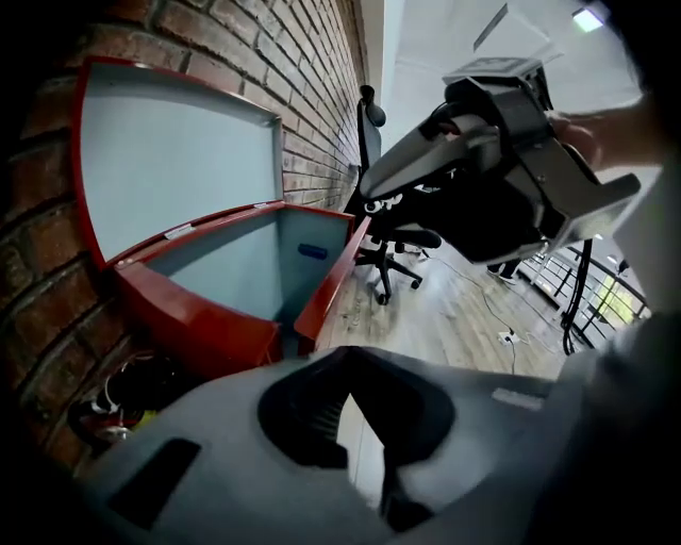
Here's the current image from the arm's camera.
### Checking: how far is the point at (409, 265) from my camera right now? Reply in plain English.
About 4.9 feet.

### Checking: how far is the point at (388, 253) from my camera right now? Reply in plain English.
About 4.0 feet.

### Checking: how far is the point at (384, 244) from my camera right now? Reply in plain English.
About 3.5 feet.

### Checking: how far is the point at (476, 294) from my camera right now? Reply in plain English.
About 4.2 feet.

### Checking: how far is the point at (457, 260) from my camera right now? Reply in plain English.
About 6.7 feet.

### Checking: how far is the point at (256, 271) from my camera right now? Reply in plain English.
About 1.1 feet.

### How far does the point at (388, 253) sit from the point at (256, 271)? Reply in plain English.
Roughly 3.5 feet in a straight line.

### please estimate depth for the point at (326, 357)
Reply in plain English.
Approximately 0.3 feet.

